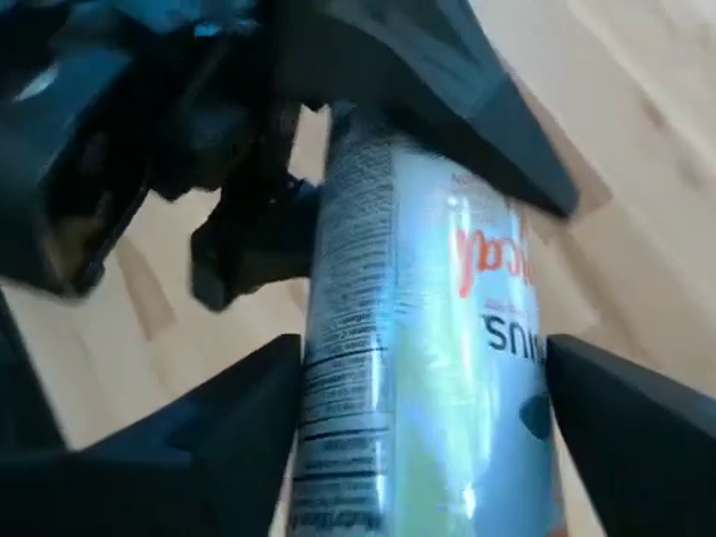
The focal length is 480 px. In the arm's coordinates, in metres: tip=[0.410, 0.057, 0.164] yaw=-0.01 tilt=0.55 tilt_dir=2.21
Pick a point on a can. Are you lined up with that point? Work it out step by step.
Can: at (424, 437)
Where the gripper would land: (430, 351)
Offset right in the picture ≈ 0.006 m
Offset up in the picture ≈ -0.013 m
Picture right, in the arm's axes = (cos(yaw), sin(yaw)) = (cos(-0.01), sin(-0.01)) = (1.000, -0.010)
Picture up, in the arm's axes = (-sin(yaw), cos(yaw)) = (0.010, 1.000)
Move = offset right × picture right + offset up × picture up = 0.006 × (1.000, -0.010) + (-0.013) × (0.010, 1.000) = (0.006, -0.013) m
New position = tip + move = (0.410, 0.057) + (0.006, -0.013) = (0.416, 0.044) m
Distance to move = √(0.006² + (-0.013)²) = 0.014 m
Lined up (within 0.02 m)? 0.014 < 0.02, so yes
